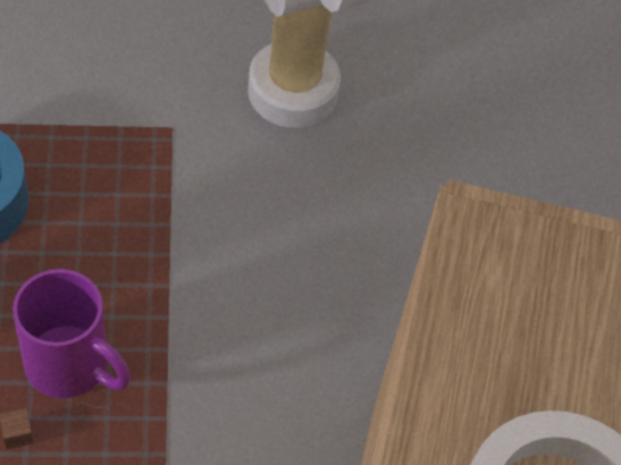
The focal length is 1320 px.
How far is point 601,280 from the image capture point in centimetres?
82.4

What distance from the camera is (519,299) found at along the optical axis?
2.662 ft

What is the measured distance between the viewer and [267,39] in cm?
136.3

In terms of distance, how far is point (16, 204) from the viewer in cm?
118.4

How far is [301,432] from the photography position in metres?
1.126

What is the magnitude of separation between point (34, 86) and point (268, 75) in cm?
23.1

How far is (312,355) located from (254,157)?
0.725ft

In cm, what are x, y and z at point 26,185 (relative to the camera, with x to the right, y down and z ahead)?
(-26.0, -4.3, 121.2)

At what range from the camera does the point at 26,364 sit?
1099mm

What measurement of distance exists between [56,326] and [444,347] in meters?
0.472

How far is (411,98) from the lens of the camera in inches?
52.66

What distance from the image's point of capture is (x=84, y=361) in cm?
108.1

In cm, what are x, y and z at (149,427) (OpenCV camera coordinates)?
(-13.6, 16.4, 111.5)
